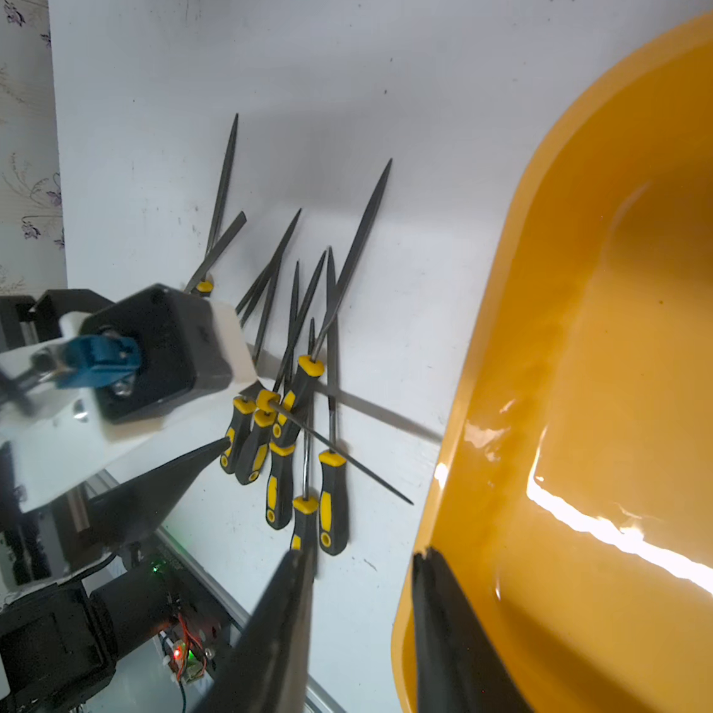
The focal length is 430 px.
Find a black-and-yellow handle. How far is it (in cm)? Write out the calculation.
Position in the image: (335, 514)
Endpoints: (333, 451), (333, 554)
Size in the image = 554 - 451 = 103 px
Actual size: about 6.1 cm
Distance from the camera = focal length * actual size / size in the image = 430 * 6.1 / 103 = 25.5 cm
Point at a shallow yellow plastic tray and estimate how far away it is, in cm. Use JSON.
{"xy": [689, 514], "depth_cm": 15.6}
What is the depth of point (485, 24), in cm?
18.1
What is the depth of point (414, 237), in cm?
21.4
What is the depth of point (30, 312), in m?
0.168
